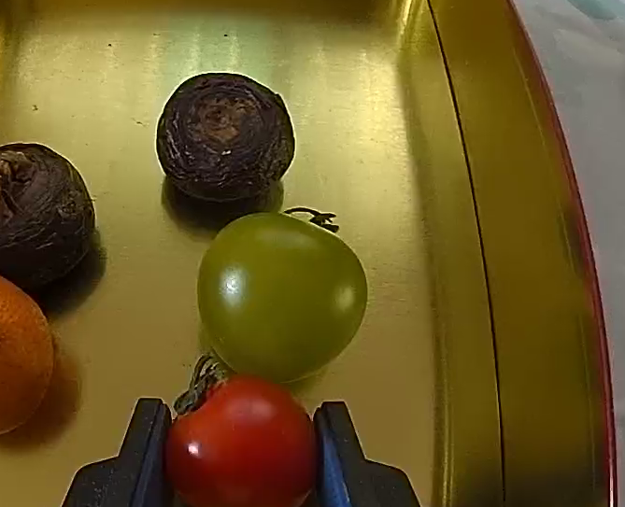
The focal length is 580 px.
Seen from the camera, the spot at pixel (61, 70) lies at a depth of 169 mm.
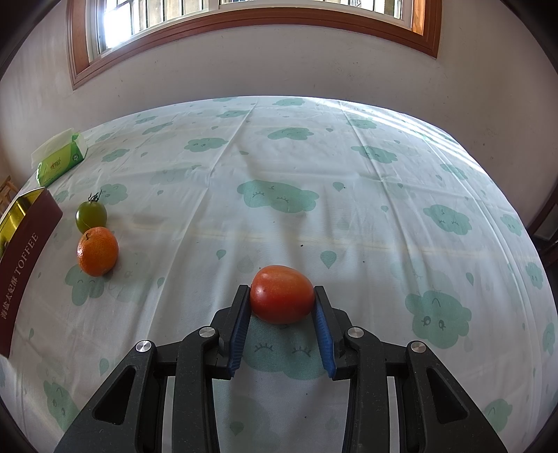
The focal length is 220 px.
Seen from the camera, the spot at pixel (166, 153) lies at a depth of 254 mm.
